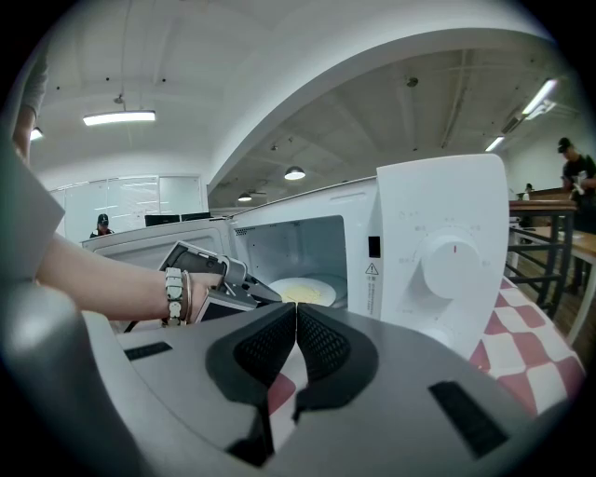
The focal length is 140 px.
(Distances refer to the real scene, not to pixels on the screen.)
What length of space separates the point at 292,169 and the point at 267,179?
7.545ft

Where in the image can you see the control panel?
(447, 252)

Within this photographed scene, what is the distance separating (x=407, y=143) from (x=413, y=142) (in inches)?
7.98

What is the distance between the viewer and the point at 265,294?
0.670 feet

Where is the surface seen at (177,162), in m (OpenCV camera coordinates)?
(-2.651, -1.630, 2.293)

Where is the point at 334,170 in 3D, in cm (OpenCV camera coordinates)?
(143.9, -263.5, 521.3)

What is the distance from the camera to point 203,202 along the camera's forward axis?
2.820m

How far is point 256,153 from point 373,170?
397.6 centimetres

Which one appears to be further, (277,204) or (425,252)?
(277,204)

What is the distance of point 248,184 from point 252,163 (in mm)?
1578

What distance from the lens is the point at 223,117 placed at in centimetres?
197.4

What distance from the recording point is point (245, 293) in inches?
6.06

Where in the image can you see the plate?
[304,293]

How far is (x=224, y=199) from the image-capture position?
4.816m

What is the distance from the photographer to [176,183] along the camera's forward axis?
2406mm

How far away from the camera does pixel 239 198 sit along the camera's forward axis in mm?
5103

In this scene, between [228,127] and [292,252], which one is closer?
[292,252]

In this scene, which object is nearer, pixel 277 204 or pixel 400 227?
pixel 400 227

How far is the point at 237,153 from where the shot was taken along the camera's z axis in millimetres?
1875
